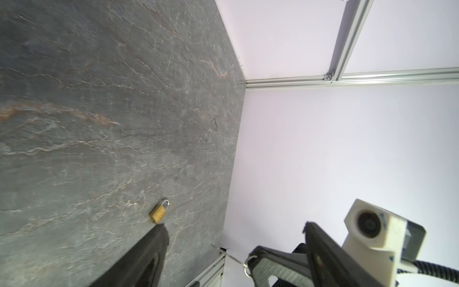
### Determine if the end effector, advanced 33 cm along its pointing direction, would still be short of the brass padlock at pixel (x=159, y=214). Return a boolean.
False

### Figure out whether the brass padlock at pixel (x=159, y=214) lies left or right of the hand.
Left.

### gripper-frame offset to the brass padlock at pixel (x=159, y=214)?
Left by 13.3 cm, down by 15.8 cm, forward by 15.0 cm.

